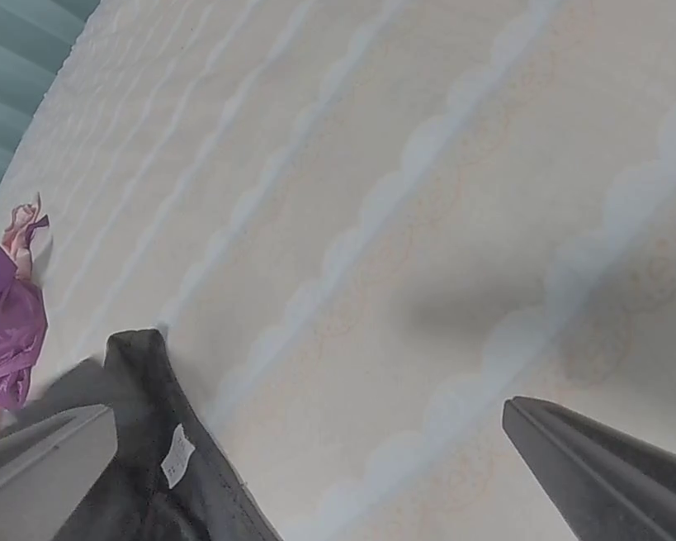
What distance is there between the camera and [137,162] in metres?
0.357

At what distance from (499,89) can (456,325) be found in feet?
0.301

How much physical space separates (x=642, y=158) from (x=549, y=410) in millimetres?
88

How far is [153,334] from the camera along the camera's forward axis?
0.254 metres

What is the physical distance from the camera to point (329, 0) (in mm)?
238

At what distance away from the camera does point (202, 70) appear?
12.67 inches

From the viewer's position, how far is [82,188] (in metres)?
0.444

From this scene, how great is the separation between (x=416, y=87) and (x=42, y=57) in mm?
1577

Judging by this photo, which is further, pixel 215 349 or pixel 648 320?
pixel 215 349

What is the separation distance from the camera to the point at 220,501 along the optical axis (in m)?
0.182

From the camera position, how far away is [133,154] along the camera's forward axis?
369 millimetres

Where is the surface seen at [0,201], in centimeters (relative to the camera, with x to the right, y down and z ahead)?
(-94.2, -16.1, 96.8)

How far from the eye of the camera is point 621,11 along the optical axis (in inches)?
4.99

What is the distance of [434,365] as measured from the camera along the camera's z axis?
0.146 m

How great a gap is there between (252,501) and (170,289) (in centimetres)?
14.3

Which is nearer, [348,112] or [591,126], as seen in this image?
[591,126]

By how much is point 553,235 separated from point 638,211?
2.8 cm

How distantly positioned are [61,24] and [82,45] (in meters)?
0.532

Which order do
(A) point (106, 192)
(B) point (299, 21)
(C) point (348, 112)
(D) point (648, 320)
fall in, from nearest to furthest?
(D) point (648, 320) → (C) point (348, 112) → (B) point (299, 21) → (A) point (106, 192)

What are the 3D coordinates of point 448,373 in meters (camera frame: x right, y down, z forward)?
(0.037, 0.035, 0.143)

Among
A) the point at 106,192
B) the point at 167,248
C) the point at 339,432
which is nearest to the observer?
the point at 339,432

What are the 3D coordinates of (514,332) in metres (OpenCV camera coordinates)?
(0.056, 0.020, 0.133)
